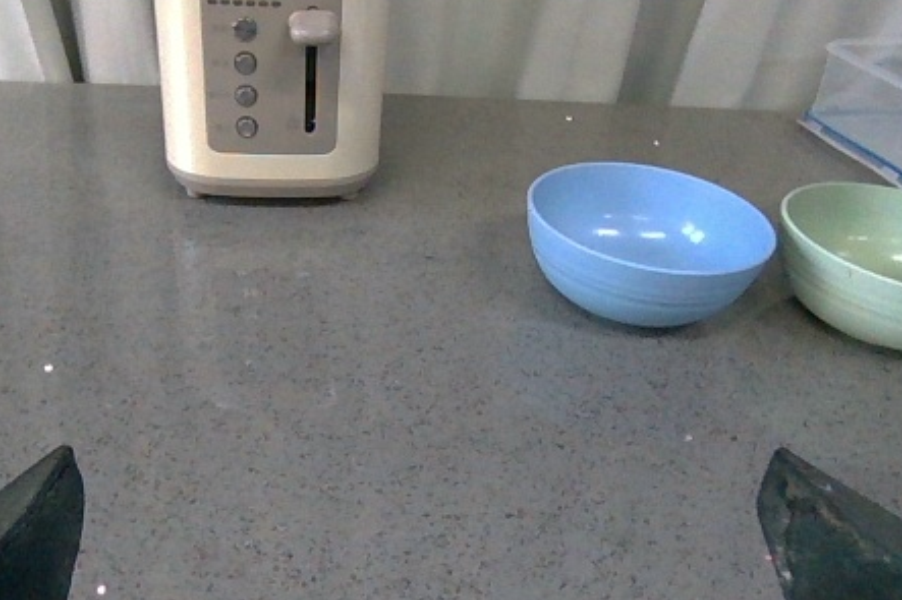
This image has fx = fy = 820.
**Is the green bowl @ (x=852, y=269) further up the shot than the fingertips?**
yes

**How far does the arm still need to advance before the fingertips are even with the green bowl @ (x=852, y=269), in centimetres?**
~29.6 centimeters

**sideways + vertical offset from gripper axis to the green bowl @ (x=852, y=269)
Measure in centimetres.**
26.0 centimeters right / 12.4 centimeters down

